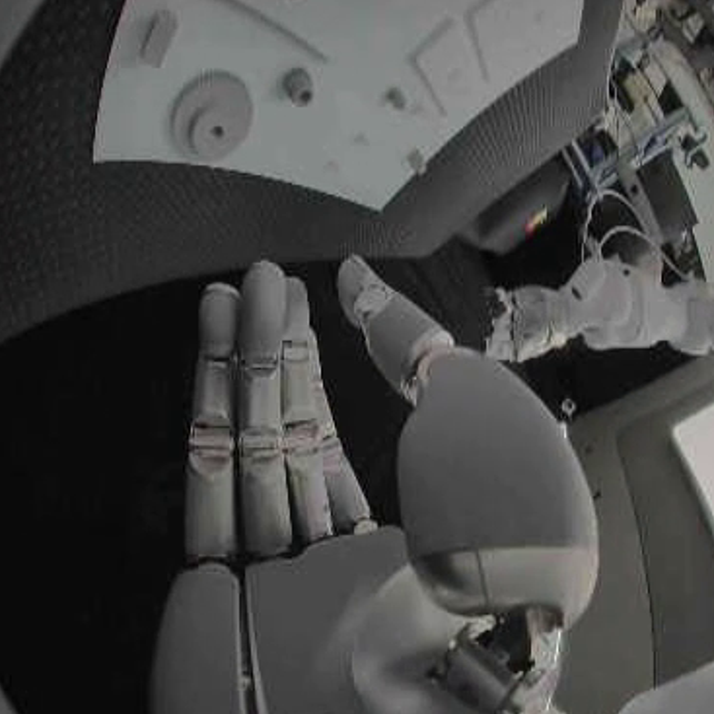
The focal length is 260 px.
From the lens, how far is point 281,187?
0.268m

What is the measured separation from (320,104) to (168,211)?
15.7 centimetres

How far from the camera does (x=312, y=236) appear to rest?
396 mm

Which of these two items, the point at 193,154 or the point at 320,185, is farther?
the point at 320,185

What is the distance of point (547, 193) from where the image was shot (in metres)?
1.124

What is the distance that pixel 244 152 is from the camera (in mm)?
198

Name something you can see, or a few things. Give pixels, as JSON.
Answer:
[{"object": "board", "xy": [366, 30]}]

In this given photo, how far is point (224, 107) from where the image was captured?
13.8cm

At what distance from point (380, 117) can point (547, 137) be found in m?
0.477

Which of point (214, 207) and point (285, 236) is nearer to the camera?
point (214, 207)

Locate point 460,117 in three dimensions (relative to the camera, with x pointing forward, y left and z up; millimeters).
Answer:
(288, -134, 265)

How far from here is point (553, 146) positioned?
1.544 ft

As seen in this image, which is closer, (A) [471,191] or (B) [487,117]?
(B) [487,117]

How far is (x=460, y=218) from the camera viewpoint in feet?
2.234

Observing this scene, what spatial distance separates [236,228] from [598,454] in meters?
3.469

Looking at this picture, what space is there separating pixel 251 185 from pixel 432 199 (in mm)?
389

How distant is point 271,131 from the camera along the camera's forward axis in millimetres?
196

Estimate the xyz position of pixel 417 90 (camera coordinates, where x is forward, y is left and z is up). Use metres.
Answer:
(0.223, -0.059, 0.229)
